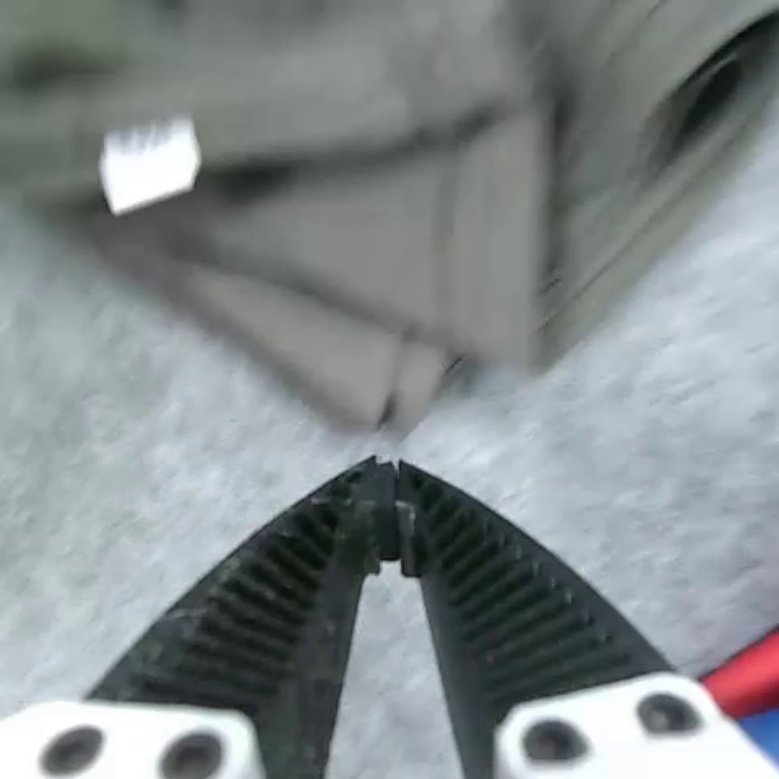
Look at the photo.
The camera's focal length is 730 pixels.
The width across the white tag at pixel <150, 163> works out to 0.022 metres.
